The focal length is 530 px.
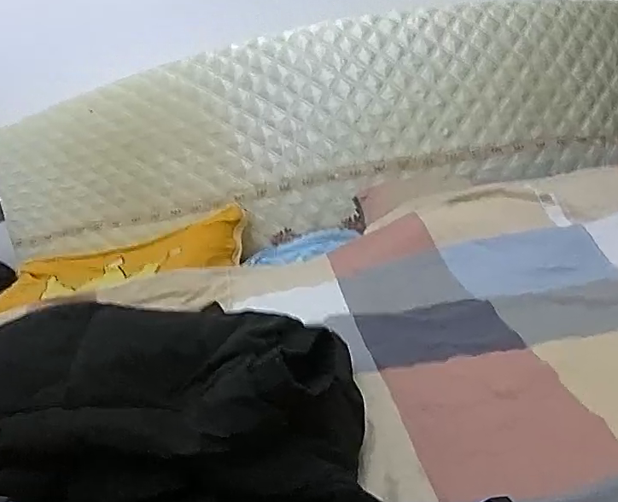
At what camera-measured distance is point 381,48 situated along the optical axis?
1.141 metres

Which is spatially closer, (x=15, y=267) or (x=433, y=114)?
(x=433, y=114)

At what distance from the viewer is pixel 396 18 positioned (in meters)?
1.123

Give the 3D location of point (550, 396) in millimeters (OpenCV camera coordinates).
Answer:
(242, 133, 467)

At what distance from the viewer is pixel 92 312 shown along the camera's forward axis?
0.435 m

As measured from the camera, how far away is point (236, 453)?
13.25 inches

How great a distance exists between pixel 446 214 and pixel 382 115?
0.361 m

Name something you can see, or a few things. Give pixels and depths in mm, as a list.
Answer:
- jacket [167, 452]: 328 mm

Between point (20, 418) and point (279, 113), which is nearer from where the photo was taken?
point (20, 418)

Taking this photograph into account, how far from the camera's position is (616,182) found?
2.886 ft

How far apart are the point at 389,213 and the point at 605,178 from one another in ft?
1.447

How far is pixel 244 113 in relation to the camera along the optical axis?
1.215m

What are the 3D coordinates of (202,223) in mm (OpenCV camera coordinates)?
(-237, -65, 1172)

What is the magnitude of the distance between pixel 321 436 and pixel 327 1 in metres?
1.130

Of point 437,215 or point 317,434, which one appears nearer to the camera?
point 317,434

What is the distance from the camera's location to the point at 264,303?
0.853 metres

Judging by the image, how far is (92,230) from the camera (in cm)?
130.3

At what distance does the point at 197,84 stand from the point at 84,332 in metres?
0.935
